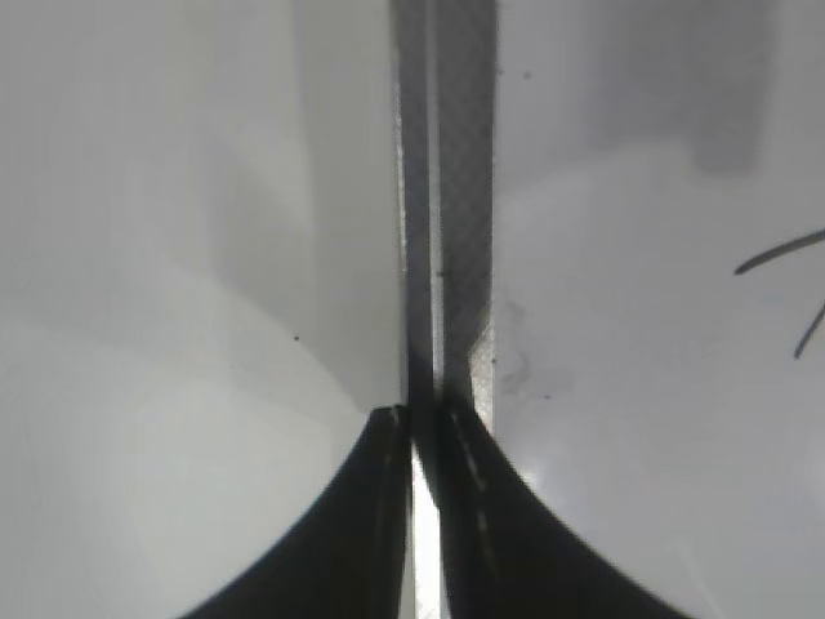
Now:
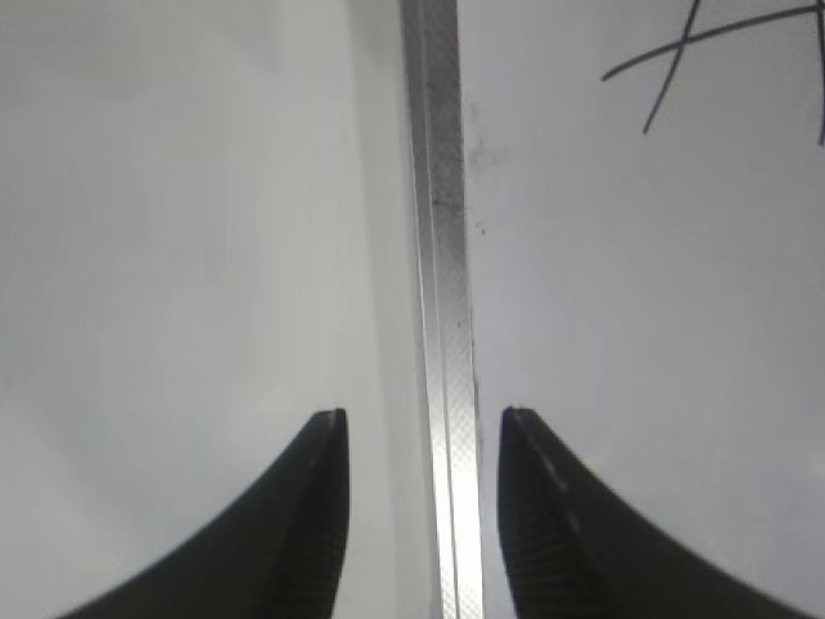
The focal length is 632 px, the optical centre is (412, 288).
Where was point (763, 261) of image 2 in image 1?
out of view
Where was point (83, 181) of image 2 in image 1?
out of view
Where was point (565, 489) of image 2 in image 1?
on the gripper
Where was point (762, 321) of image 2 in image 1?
out of view
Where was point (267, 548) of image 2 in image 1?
on the gripper
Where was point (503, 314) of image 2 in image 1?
hidden
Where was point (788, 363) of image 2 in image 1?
out of view
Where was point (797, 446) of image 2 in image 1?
out of view
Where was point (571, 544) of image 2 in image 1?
on the gripper
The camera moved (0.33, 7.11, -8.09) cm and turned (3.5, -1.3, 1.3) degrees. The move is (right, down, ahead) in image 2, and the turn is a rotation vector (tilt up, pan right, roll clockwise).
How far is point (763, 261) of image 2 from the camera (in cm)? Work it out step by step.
Match in image 1: out of view, so can't triangulate
Depth by eye ≈ 24.6 cm
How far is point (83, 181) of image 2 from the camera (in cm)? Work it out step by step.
Match in image 1: out of view, so can't triangulate
Depth by eye ≈ 23.1 cm
